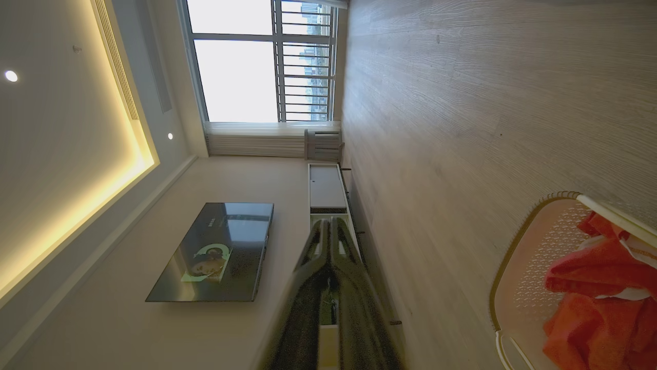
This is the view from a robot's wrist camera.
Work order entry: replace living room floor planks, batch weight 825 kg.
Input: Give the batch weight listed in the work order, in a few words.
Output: 825 kg
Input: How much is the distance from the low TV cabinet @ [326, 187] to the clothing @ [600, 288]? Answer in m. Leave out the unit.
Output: 2.21
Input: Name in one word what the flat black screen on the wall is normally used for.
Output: Viewing
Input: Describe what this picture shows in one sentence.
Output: A sideways view of a living room with a wood-look floor, a wall-mounted TV above a low cabinet, a large window, and a basket of red and orange fabric near a dark gripper.
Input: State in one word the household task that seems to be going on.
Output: Laundry
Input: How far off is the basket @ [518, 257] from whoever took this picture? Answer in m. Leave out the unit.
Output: 0.41
